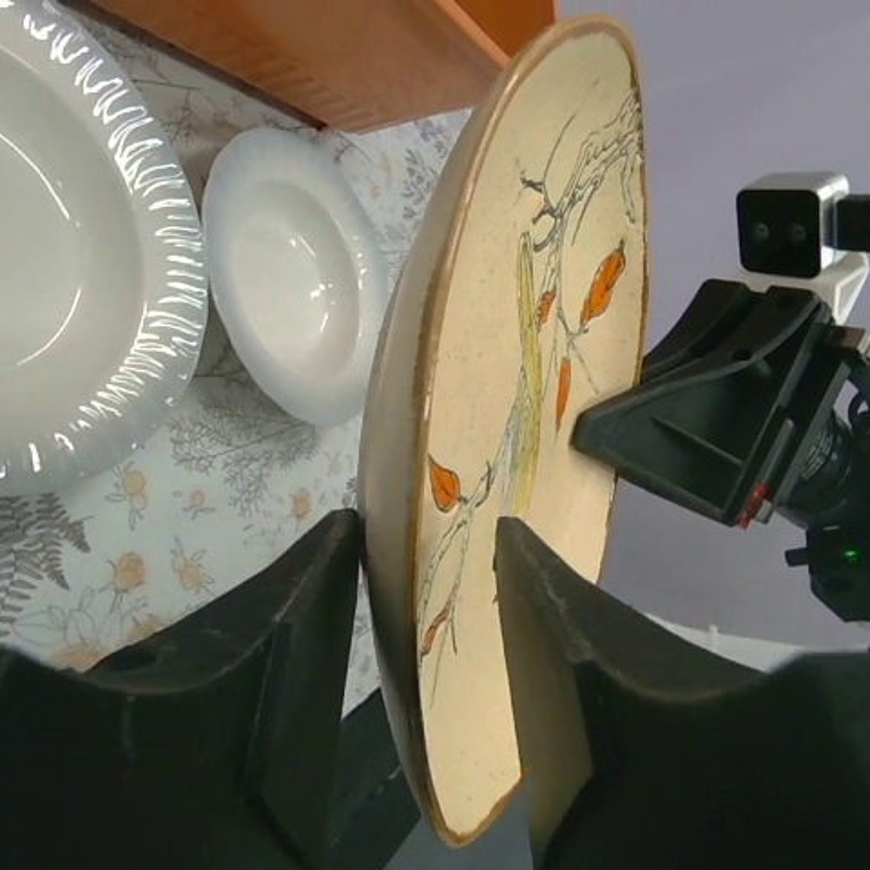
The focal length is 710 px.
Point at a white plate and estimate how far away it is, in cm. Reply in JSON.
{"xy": [294, 258], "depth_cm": 47.0}
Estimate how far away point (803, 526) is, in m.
0.38
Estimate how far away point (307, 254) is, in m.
0.48
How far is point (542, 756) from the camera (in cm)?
8.9
